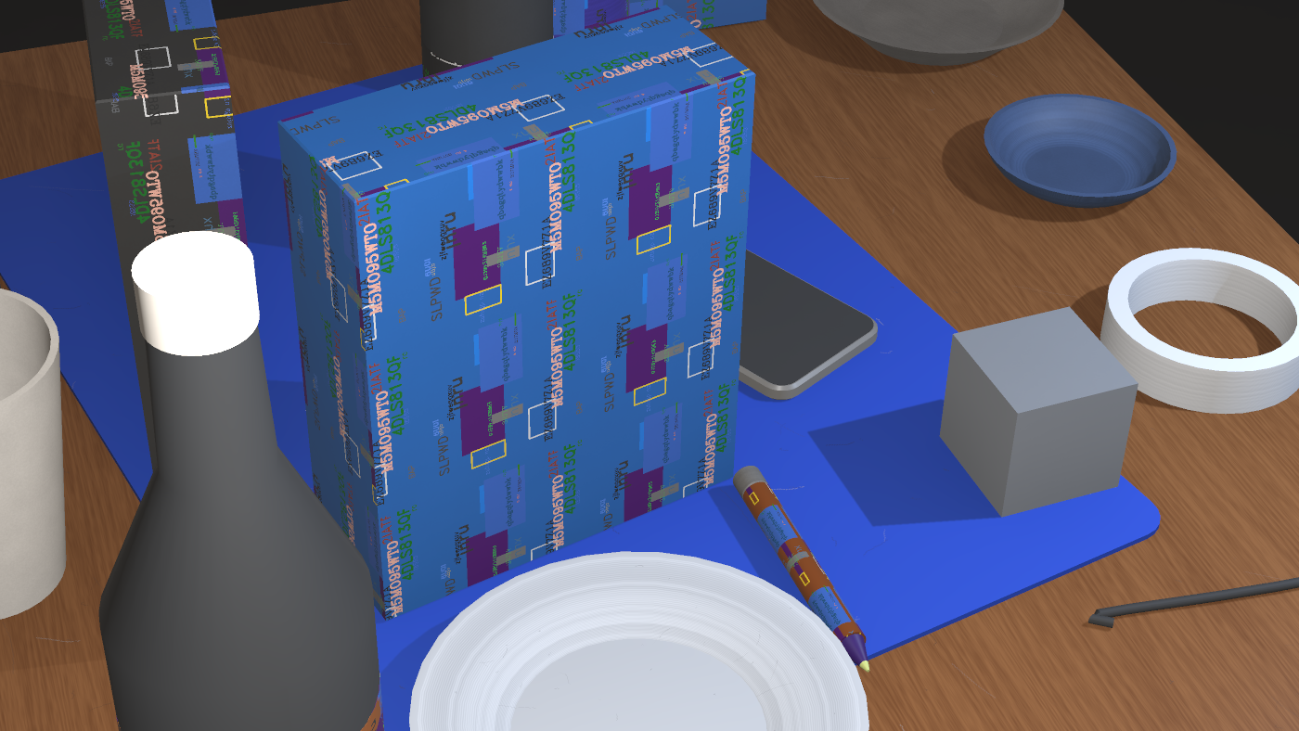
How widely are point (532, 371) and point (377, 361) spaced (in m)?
0.071

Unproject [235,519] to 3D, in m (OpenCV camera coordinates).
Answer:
(-0.109, 0.040, 0.586)

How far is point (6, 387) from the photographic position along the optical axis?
2.909 ft

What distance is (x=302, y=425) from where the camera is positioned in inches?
38.34

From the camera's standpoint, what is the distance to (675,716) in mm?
838

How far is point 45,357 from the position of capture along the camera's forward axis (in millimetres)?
860

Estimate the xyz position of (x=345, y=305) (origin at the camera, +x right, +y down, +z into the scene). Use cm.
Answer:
(-10.9, -2.1, 79.8)

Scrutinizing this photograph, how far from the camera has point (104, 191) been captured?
1.113m

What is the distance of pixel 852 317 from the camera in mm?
1029

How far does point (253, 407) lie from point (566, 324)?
28.0 centimetres

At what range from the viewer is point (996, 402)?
917 mm

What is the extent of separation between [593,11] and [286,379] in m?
0.261

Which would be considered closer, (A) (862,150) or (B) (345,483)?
(B) (345,483)

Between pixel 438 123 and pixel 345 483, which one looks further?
pixel 345 483

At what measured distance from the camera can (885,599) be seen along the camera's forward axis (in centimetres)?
89.5

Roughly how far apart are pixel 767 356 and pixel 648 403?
12.3 cm

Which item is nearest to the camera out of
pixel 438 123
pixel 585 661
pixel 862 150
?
pixel 438 123
